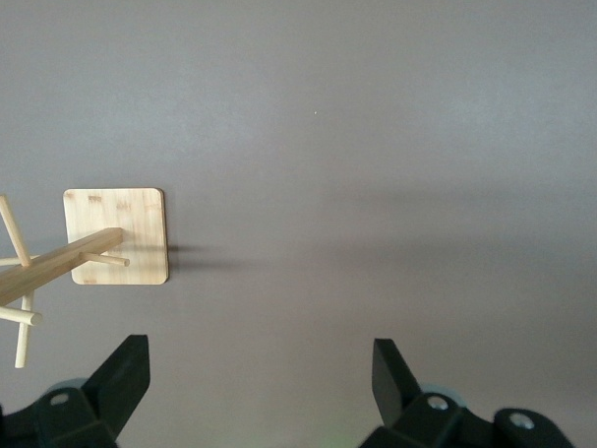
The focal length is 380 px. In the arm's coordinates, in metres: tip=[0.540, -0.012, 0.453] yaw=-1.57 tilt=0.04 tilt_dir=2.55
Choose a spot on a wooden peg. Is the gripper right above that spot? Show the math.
Wooden peg: pixel (1, 199)
Going straight down, the gripper lands at: (286, 219)
Error right in the picture ≈ -0.272 m
Error up in the picture ≈ 0.059 m
Picture right, in the arm's axes = (cos(yaw), sin(yaw)) = (cos(-1.57), sin(-1.57)) = (0.001, -1.000)
Picture up, in the arm's axes = (-sin(yaw), cos(yaw)) = (1.000, 0.001)
Move = error right * picture right + error up * picture up = -0.272 * (0.001, -1.000) + 0.059 * (1.000, 0.001) = (0.059, 0.272) m
New position = tip + move = (0.540, -0.012) + (0.059, 0.272) = (0.599, 0.260) m
Distance to move = sqrt(0.059^2 + 0.272^2) = 0.278 m
Lined up (within 0.02 m)? 0.278 >= 0.02, so no
